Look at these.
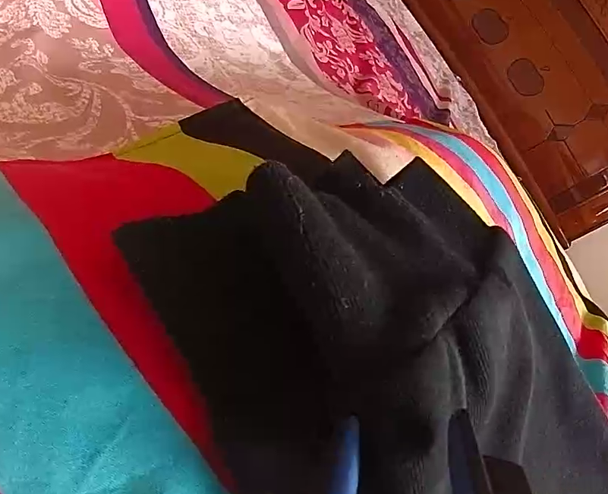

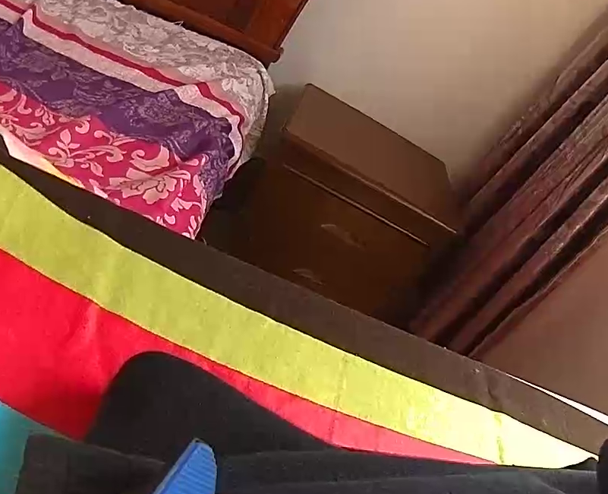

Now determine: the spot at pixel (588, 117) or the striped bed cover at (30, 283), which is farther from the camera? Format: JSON {"answer": "spot at pixel (588, 117)"}
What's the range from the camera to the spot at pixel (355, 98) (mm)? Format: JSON {"answer_mm": 1350}
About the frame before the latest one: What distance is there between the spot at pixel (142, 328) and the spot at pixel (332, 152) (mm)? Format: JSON {"answer_mm": 164}
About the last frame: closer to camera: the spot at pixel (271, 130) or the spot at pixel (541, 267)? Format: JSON {"answer": "spot at pixel (541, 267)"}
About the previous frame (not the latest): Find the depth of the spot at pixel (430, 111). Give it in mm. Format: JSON {"answer_mm": 1132}
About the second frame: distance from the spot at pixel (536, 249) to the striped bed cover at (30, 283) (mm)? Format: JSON {"answer_mm": 1088}
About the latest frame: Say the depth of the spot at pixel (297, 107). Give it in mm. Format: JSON {"answer_mm": 1141}
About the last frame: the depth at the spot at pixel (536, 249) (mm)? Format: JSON {"answer_mm": 1034}
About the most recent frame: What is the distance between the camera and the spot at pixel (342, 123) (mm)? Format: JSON {"answer_mm": 1222}
